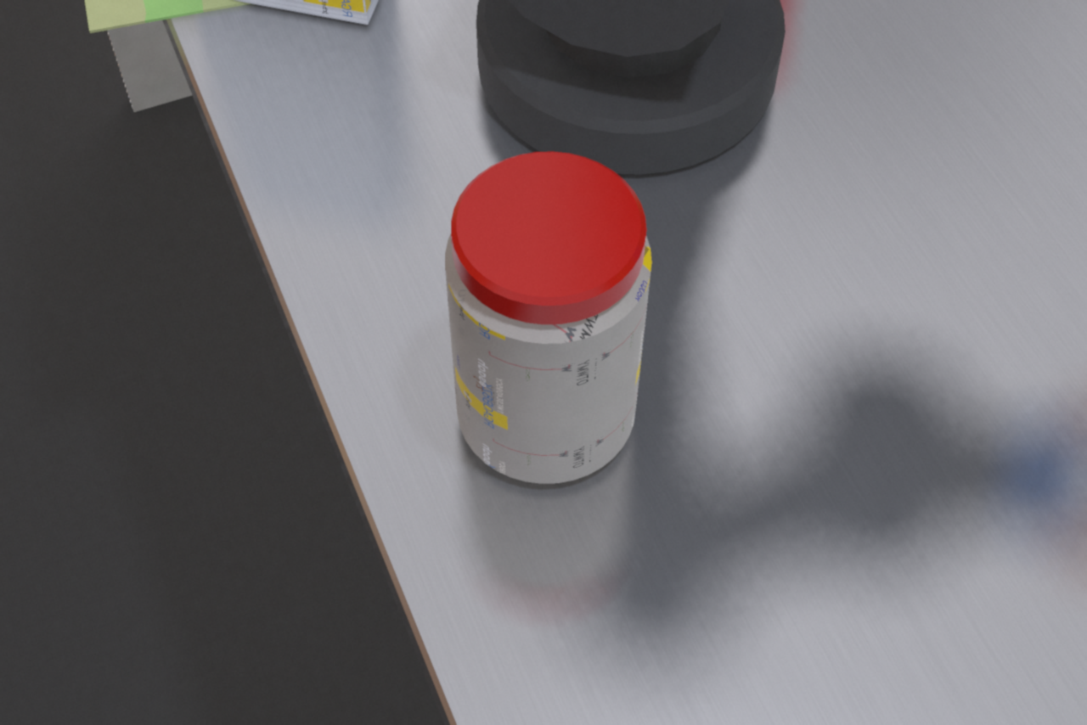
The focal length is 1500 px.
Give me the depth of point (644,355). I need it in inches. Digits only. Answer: 24.6
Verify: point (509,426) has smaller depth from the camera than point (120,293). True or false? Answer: true
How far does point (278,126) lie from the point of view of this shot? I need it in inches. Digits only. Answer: 27.3
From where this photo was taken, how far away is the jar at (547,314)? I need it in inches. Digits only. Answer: 19.5
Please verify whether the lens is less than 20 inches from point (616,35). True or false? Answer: false
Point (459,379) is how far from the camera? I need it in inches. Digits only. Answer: 22.1
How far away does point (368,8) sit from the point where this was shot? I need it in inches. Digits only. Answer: 28.5
